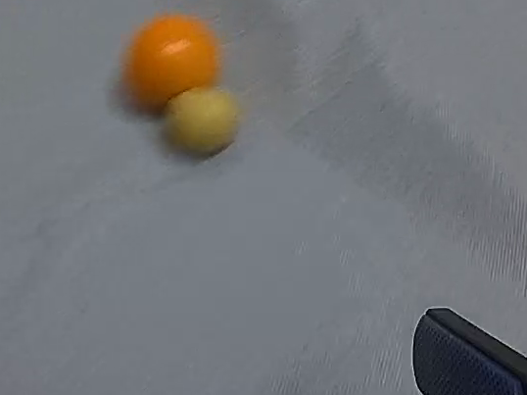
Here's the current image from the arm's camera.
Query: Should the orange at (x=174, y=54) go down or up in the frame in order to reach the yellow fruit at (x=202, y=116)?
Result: down
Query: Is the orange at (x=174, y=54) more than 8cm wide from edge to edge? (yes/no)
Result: no
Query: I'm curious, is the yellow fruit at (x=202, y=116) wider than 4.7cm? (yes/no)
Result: no
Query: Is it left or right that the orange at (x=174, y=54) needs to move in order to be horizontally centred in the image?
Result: right
